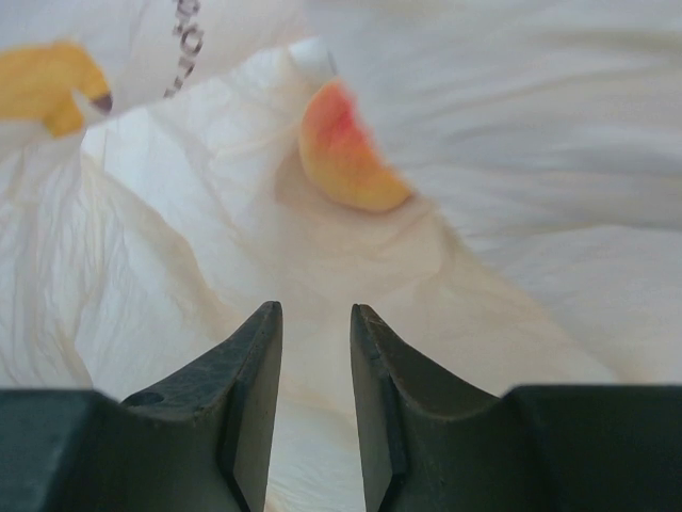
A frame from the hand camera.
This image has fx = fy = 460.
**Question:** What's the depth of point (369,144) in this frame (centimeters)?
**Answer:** 23.7

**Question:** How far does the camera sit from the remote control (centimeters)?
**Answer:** no remote control visible

